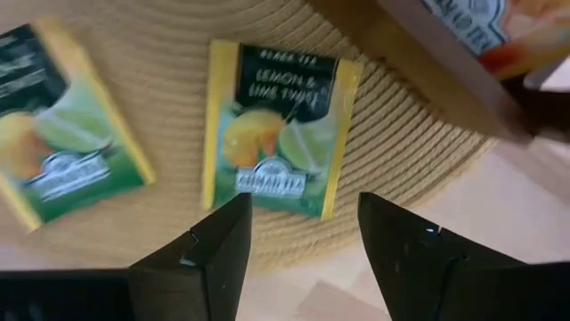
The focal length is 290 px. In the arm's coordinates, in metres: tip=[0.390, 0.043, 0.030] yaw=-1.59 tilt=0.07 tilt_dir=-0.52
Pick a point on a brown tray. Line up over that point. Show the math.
Brown tray: at (427, 61)
Going straight down, the gripper lands at: (303, 177)
Gap right in the picture ≈ 0.040 m
Gap up in the picture ≈ 0.053 m
Picture right, in the arm's axes = (cos(yaw), sin(yaw)) = (cos(-1.59), sin(-1.59)) = (-0.019, -1.000)
Picture up, in the arm's axes = (-sin(yaw), cos(yaw)) = (1.000, -0.019)
Move = gap right × picture right + gap up × picture up = 0.040 × (-0.019, -1.000) + 0.053 × (1.000, -0.019) = (0.052, -0.041) m
Goal = tip + move = (0.390, 0.043) + (0.052, -0.041) = (0.442, 0.002) m
Distance to move = √(0.052² + (-0.041)²) = 0.066 m
Lined up before the move (within 0.02 m)? 0.066 ≥ 0.02, so no
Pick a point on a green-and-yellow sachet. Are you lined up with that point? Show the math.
Green-and-yellow sachet: at (278, 129)
Going straight down, the gripper lands at: (303, 177)
Gap right in the picture ≈ -0.011 m
Gap up in the picture ≈ 0.024 m
Picture right, in the arm's axes = (cos(yaw), sin(yaw)) = (cos(-1.59), sin(-1.59)) = (-0.019, -1.000)
Picture up, in the arm's axes = (-sin(yaw), cos(yaw)) = (1.000, -0.019)
Move = gap right × picture right + gap up × picture up = -0.011 × (-0.019, -1.000) + 0.024 × (1.000, -0.019) = (0.024, 0.011) m
Goal = tip + move = (0.390, 0.043) + (0.024, 0.011) = (0.414, 0.054) m
Distance to move = √(0.024² + 0.011²) = 0.026 m
Lined up (within 0.02 m)? 0.026 ≥ 0.02, so no
